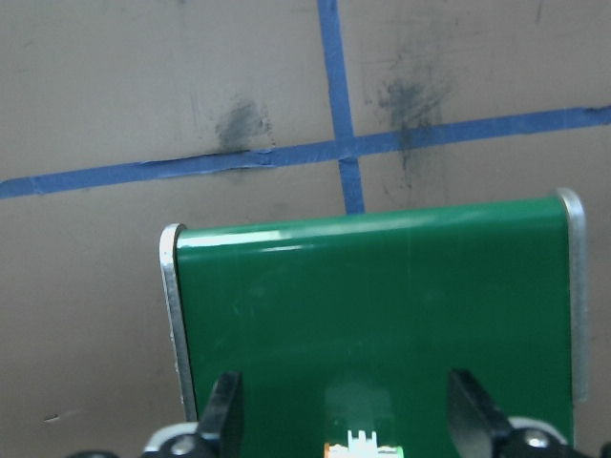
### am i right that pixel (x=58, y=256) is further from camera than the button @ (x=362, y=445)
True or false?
True.

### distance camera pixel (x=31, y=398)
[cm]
Approximately 26.3 cm.

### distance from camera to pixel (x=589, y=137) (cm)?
22.4 cm or so.

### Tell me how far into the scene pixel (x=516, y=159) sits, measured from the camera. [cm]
The depth is 22.8 cm.

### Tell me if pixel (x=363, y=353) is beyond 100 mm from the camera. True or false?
True.

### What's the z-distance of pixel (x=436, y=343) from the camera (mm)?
It's about 173 mm away.

